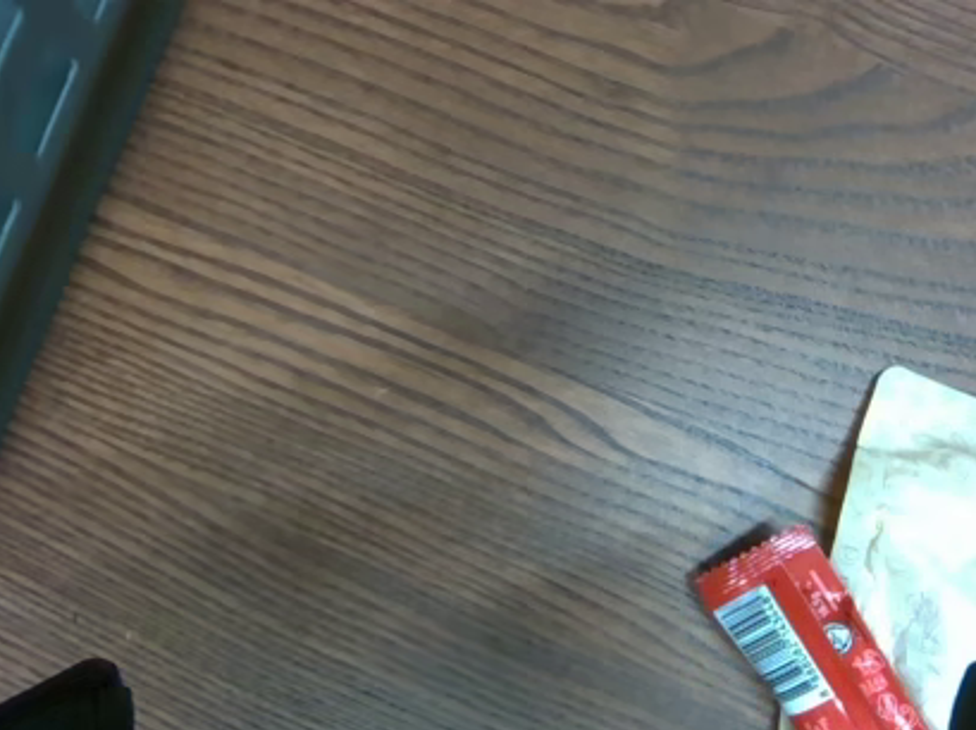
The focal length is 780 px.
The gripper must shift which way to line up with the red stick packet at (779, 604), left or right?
Right, judging by the image.
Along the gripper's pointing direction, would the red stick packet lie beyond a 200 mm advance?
no
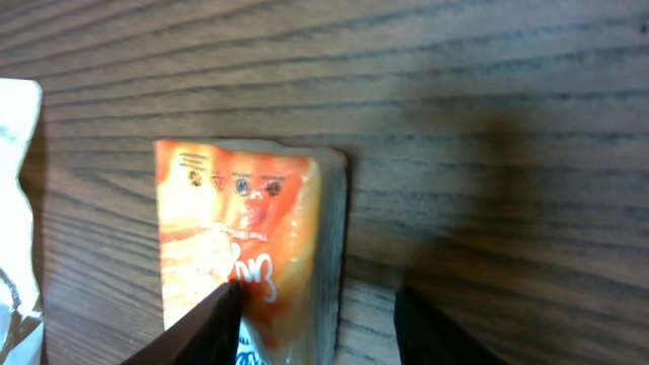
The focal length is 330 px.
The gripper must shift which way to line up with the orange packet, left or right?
Left, judging by the image.
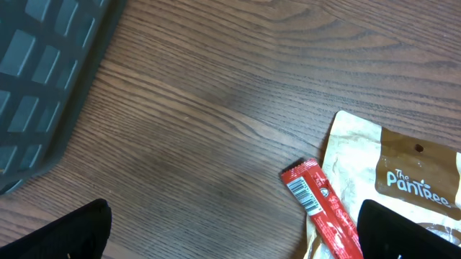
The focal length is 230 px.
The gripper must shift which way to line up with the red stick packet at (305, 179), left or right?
Right, judging by the image.
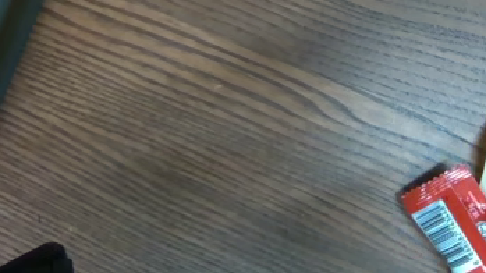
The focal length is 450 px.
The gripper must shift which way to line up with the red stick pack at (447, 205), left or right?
Right, judging by the image.
